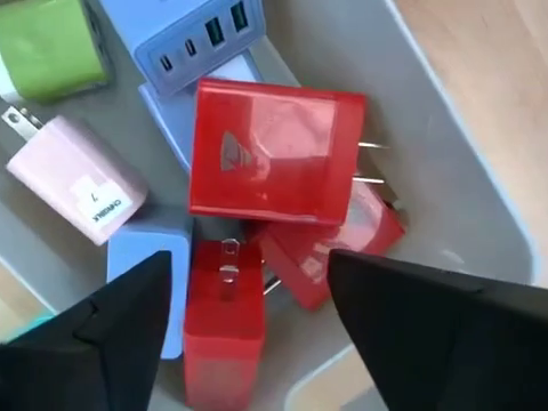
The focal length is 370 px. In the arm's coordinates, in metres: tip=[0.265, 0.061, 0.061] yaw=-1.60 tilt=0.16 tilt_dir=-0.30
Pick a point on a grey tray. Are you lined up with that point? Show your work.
Grey tray: at (450, 171)
Where the gripper would land: (237, 216)
Error right in the image ≈ 0.066 m
Error up in the image ≈ 0.027 m
Image right, in the arm's axes = (cos(yaw), sin(yaw)) = (cos(-1.60), sin(-1.60)) = (-0.029, -1.000)
Image up, in the arm's axes = (-sin(yaw), cos(yaw)) = (1.000, -0.029)
Move = error right * image right + error up * image up = 0.066 * (-0.029, -1.000) + 0.027 * (1.000, -0.029) = (0.025, -0.067) m
New position = tip + move = (0.265, 0.061) + (0.025, -0.067) = (0.290, -0.006) m
Distance to move = sqrt(0.025^2 + (-0.067)^2) = 0.072 m
Lined up (within 0.02 m)? 0.072 >= 0.02, so no
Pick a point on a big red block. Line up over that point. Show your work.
Big red block: at (277, 154)
Where the gripper would land: (237, 216)
Error right in the image ≈ 0.009 m
Error up in the image ≈ 0.032 m
Image right, in the arm's axes = (cos(yaw), sin(yaw)) = (cos(-1.60), sin(-1.60)) = (-0.029, -1.000)
Image up, in the arm's axes = (-sin(yaw), cos(yaw)) = (1.000, -0.029)
Move = error right * image right + error up * image up = 0.009 * (-0.029, -1.000) + 0.032 * (1.000, -0.029) = (0.032, -0.010) m
New position = tip + move = (0.265, 0.061) + (0.032, -0.010) = (0.297, 0.051) m
Distance to move = sqrt(0.032^2 + (-0.010)^2) = 0.034 m
Lined up before the move (within 0.02 m)? 0.034 >= 0.02, so no
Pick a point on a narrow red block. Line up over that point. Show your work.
Narrow red block: at (222, 325)
Where the gripper would land: (237, 216)
Error right in the image ≈ -0.008 m
Error up in the image ≈ -0.025 m
Image right, in the arm's axes = (cos(yaw), sin(yaw)) = (cos(-1.60), sin(-1.60)) = (-0.029, -1.000)
Image up, in the arm's axes = (-sin(yaw), cos(yaw)) = (1.000, -0.029)
Move = error right * image right + error up * image up = -0.008 * (-0.029, -1.000) + (-0.025) * (1.000, -0.029) = (-0.025, 0.009) m
New position = tip + move = (0.265, 0.061) + (-0.025, 0.009) = (0.240, 0.070) m
Distance to move = sqrt((-0.025)^2 + 0.009^2) = 0.027 m
Lined up before the move (within 0.02 m)? 0.027 >= 0.02, so no
